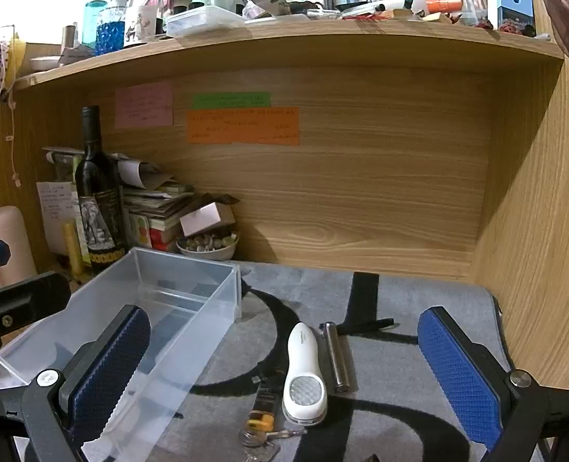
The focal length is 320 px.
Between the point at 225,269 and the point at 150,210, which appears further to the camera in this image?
the point at 150,210

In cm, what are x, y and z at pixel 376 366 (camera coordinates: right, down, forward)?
(10.2, 15.0, 32.3)

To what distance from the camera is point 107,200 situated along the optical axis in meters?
0.43

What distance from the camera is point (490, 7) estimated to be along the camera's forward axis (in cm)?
25.8

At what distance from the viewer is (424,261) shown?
0.52m

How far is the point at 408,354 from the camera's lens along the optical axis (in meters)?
0.33

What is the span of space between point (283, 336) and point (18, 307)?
0.32 m

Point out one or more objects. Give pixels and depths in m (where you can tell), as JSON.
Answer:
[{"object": "yellow tag", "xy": [259, 422], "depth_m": 0.246}, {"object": "metal cylinder", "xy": [338, 363], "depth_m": 0.318}, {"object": "clear plastic bin", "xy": [187, 292]}]

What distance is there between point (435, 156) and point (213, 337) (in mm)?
411

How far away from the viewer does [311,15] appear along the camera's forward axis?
256 millimetres

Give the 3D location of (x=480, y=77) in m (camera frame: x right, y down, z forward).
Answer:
(0.302, -0.233, 0.387)

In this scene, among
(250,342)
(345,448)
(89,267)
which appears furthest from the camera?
(89,267)

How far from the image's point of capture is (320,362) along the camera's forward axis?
13.12 inches

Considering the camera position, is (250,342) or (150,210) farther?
(150,210)

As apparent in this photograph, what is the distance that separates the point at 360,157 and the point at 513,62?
281mm

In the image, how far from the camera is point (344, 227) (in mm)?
539

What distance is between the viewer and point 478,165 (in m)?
0.44

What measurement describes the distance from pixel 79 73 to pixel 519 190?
23.76 inches
